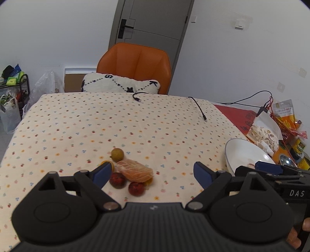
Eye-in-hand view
From the camera's point of view, is the red cloth at (236, 114) or the peeled orange segment at (135, 171) farther away? Answer: The red cloth
From the camera's point of view, is the point at (86, 211) or the orange chair at (135, 63) farther away? Answer: The orange chair at (135, 63)
From the camera's point of view, is the white cushion at (120, 83) or the yellow-green round fruit at (117, 154) farther away? Answer: The white cushion
From the camera's point of view, is the dotted tablecloth at (116, 123) or the point at (90, 26) farther away? Answer: The point at (90, 26)
From the camera's point of view, is the point at (145, 101) or the point at (166, 14) farther away? Answer: The point at (166, 14)
From the camera's point of view, is the point at (151, 45) or the point at (223, 185) farther away? Answer: The point at (151, 45)
For this image, determine the depth of the point at (188, 222). A rough figure will do. Answer: ~5 cm
